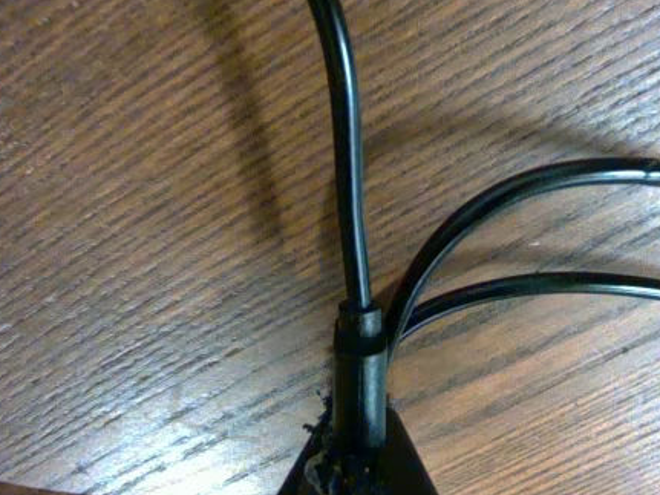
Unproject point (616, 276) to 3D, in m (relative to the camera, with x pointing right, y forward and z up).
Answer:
(0.051, 0.084, -0.005)

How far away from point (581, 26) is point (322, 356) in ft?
0.225

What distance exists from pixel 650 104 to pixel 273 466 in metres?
0.095

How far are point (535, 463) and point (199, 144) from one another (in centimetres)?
9.2

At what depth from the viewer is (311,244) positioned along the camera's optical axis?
8.4cm

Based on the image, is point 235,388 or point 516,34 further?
point 235,388

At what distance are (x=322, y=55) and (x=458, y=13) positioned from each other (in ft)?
0.068

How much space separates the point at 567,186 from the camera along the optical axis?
0.077 metres

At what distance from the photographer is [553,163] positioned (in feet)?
0.258

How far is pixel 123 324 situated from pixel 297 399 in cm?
3.4

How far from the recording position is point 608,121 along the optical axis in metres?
0.076

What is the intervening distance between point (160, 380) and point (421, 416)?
1.97 inches

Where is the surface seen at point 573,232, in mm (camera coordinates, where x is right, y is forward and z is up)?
(42, 83, 3)

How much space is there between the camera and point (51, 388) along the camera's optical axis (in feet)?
0.306

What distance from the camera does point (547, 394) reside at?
9.5 centimetres

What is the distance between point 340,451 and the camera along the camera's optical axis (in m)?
0.074

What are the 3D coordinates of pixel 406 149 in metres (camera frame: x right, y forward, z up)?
(0.012, 0.078, 0.015)

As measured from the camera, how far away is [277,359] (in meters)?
0.091

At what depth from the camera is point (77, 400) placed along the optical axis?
0.308 feet
